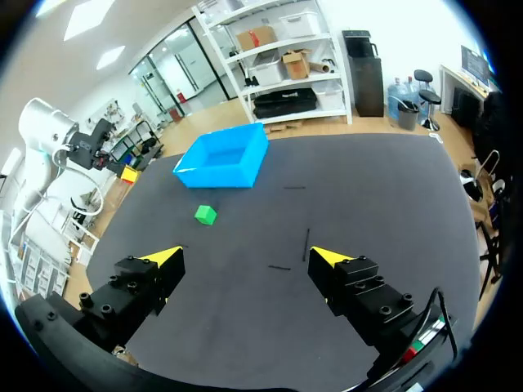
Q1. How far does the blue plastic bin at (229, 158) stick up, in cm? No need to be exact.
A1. It stands 7 cm high.

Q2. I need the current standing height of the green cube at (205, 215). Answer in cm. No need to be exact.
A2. It's 3 cm tall.

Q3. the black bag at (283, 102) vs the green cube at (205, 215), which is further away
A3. The more distant is the black bag.

